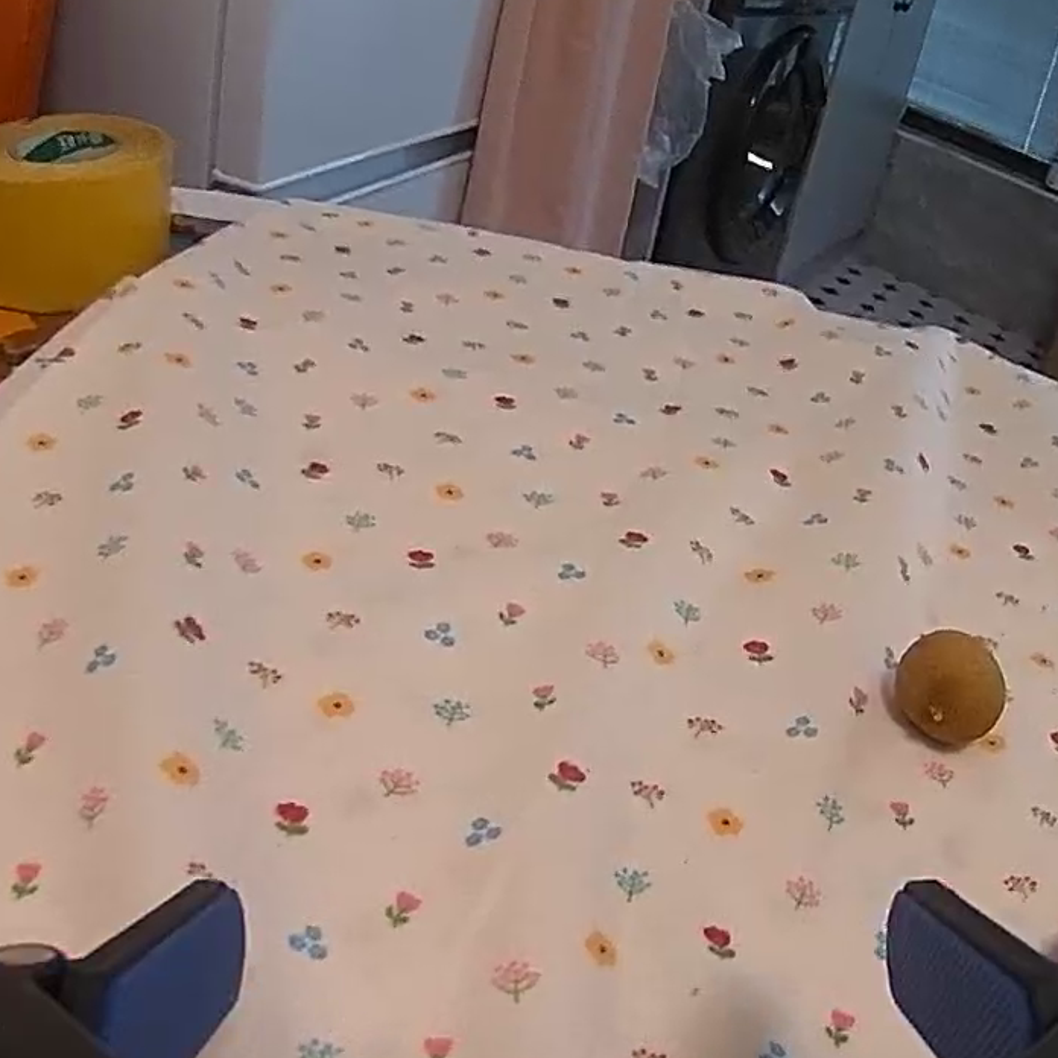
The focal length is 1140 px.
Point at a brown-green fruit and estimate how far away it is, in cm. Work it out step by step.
Location: (947, 689)
Edge pixels: (928, 743), (969, 633)
Size in pixels = √((969 - 928)² + (743 - 633)²) = 117 px
True size ≈ 2.8 cm
Depth = focal length × true size / size in pixels = 1140 × 2.8 / 117 = 27.3 cm
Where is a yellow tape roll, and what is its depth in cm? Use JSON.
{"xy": [63, 207], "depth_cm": 32.9}
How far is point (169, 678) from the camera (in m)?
0.213
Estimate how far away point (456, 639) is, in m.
0.258
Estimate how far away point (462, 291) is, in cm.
40.2
